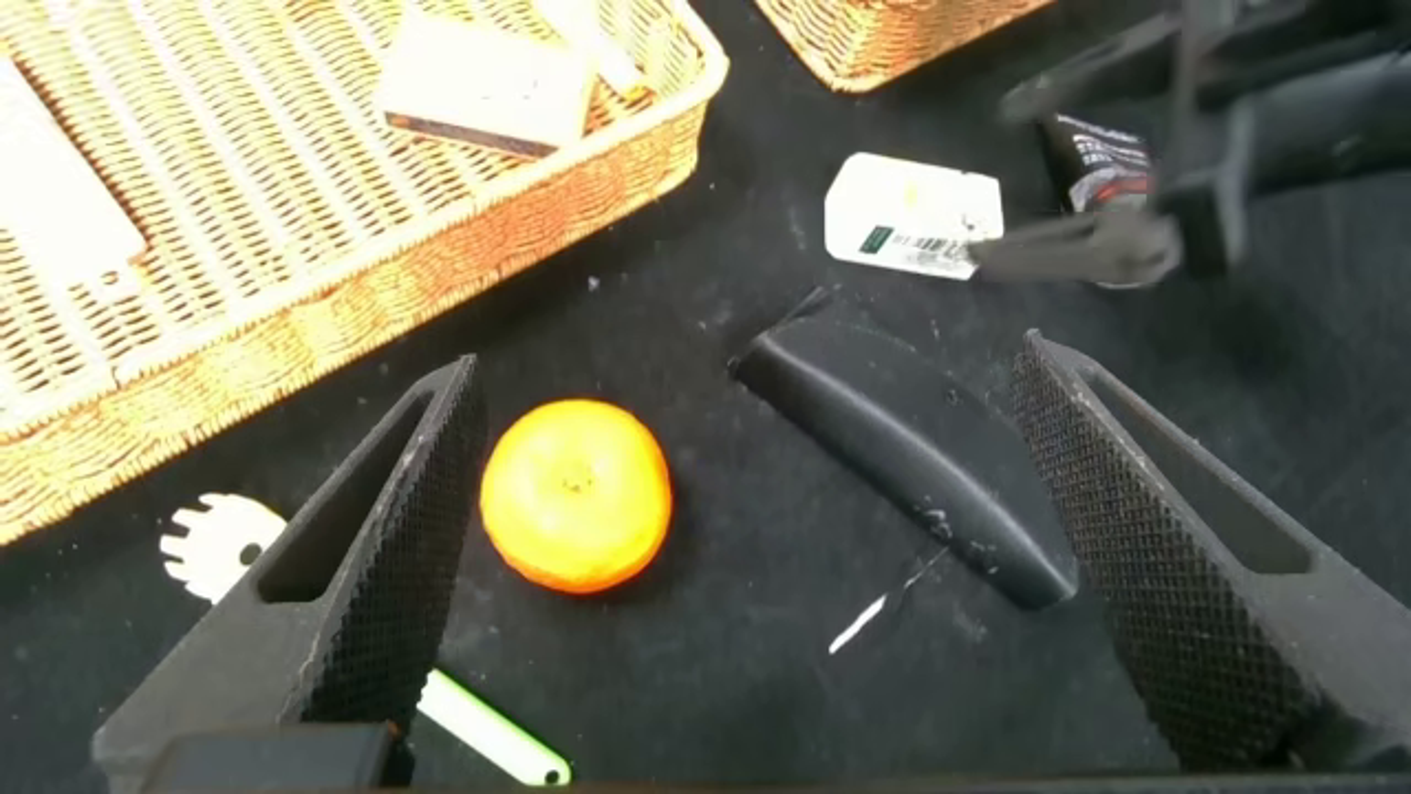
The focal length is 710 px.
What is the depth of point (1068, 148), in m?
0.41
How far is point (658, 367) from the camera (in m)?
0.34
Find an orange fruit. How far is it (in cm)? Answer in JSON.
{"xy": [576, 486], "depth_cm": 26.0}
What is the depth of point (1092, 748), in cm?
30.9
